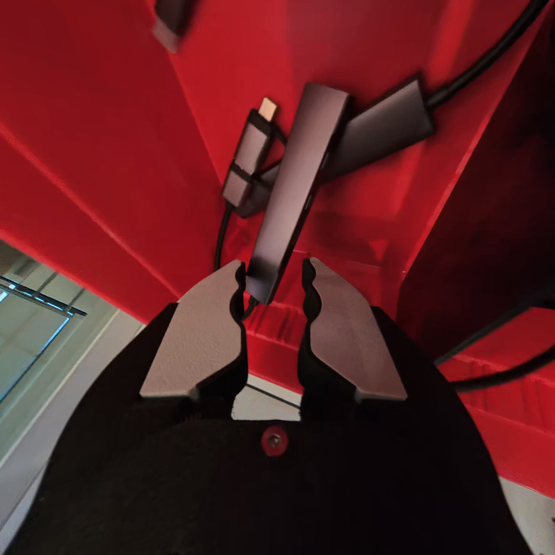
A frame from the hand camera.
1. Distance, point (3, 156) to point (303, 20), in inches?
about 4.3in
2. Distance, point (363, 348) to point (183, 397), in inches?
about 2.2in
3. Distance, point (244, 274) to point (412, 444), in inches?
about 3.7in
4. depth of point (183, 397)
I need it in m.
about 0.061m
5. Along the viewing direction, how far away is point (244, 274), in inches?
about 4.9in
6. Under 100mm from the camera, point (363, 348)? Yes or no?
yes
